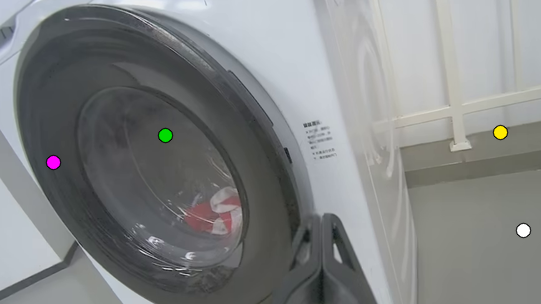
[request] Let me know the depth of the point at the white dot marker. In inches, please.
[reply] 27.8 inches.
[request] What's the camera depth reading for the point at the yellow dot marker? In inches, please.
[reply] 45.8 inches.
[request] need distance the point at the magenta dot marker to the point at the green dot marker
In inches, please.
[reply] 6.8 inches.
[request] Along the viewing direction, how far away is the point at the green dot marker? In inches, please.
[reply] 21.5 inches.
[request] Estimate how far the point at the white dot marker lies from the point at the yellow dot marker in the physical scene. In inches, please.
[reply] 23.8 inches.
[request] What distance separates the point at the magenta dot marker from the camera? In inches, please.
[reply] 20.6 inches.
